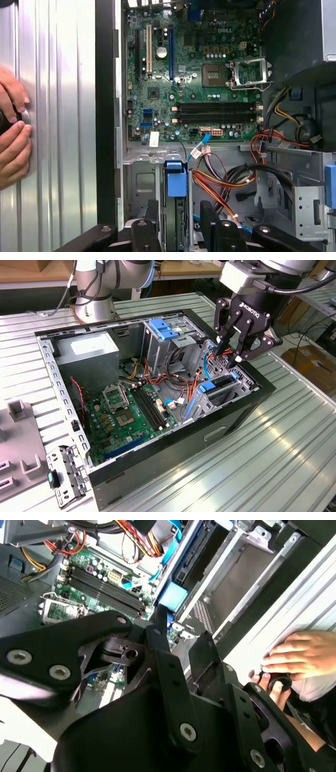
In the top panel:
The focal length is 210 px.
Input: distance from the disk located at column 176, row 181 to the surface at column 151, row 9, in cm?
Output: 32 cm
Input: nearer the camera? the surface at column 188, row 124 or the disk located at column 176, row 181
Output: The disk located at column 176, row 181, it seems.
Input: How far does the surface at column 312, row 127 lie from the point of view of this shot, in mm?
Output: It's 381 mm away.
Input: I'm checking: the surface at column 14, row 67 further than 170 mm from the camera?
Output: yes
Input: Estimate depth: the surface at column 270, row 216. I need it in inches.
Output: 14 in, roughly.
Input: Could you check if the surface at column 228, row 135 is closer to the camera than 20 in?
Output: yes
